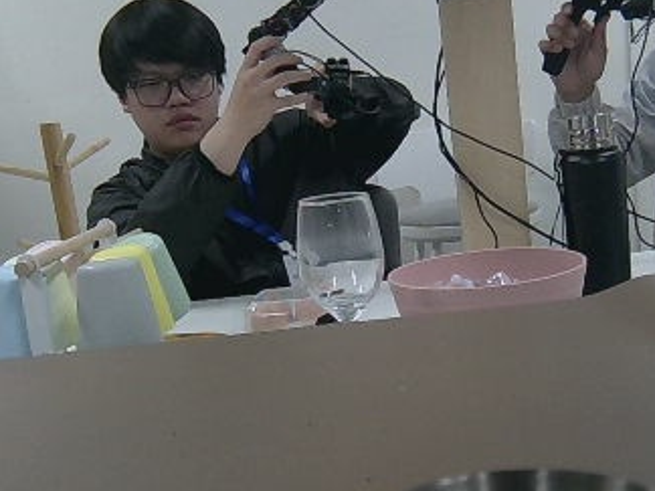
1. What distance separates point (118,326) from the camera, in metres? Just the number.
0.8
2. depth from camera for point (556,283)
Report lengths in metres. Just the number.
0.9
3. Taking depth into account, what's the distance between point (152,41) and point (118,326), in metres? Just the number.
0.7
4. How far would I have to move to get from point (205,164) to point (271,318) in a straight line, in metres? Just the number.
0.3
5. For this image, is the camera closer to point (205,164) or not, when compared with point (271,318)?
no
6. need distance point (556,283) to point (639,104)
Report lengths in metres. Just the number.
1.0
